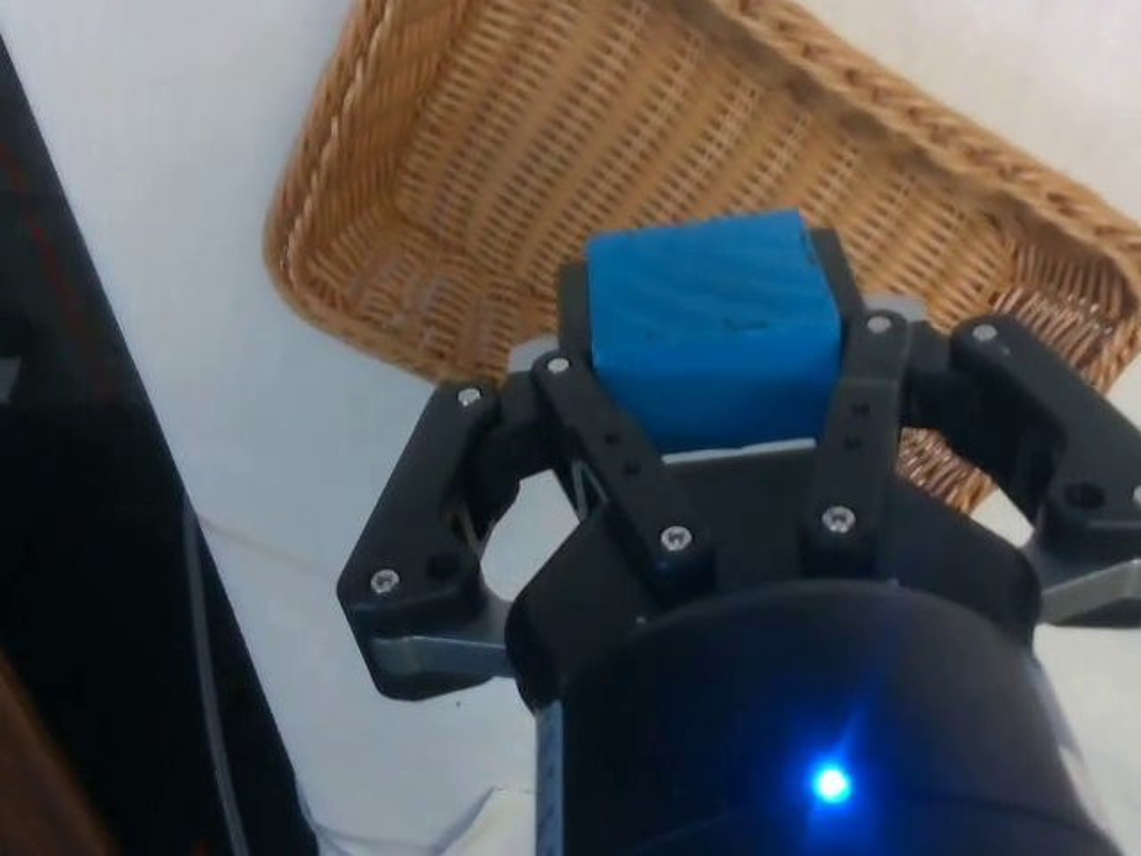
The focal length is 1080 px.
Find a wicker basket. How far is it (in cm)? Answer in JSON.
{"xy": [466, 214], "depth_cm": 43.8}
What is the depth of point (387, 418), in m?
0.53
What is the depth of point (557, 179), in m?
0.42
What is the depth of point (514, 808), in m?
0.73
